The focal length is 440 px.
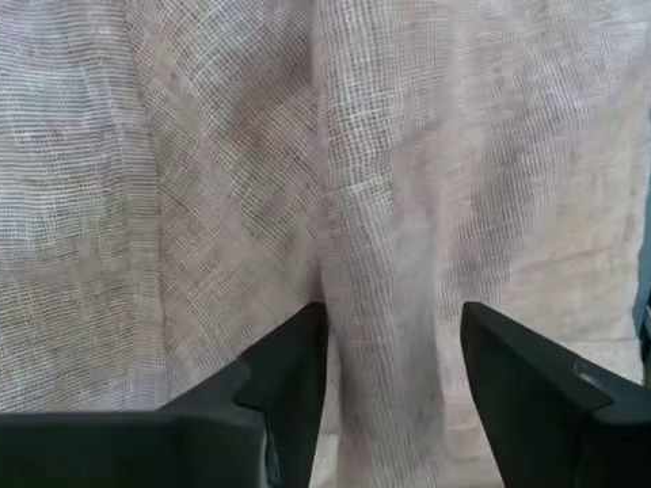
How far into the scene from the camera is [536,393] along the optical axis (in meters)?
0.068

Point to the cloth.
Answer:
(383,271)

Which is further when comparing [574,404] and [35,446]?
[574,404]

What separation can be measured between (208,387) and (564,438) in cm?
5.3

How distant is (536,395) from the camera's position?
6.8 centimetres

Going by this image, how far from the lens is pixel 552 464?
0.064 meters

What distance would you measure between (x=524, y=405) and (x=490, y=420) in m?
0.016

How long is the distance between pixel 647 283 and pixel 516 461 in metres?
0.193

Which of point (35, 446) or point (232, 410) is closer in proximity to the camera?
point (35, 446)

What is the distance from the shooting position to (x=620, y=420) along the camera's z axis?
0.051 meters

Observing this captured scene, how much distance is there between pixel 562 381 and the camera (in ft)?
0.209

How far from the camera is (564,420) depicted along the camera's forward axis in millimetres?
60

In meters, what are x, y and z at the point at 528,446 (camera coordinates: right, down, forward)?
(0.034, 0.034, 0.071)

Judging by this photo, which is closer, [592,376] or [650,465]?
[650,465]

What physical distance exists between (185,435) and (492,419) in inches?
2.71

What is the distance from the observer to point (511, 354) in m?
0.076

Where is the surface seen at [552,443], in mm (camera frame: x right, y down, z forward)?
(35, 30, 64)

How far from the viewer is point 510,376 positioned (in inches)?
3.04

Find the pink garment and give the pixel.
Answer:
(389,338)
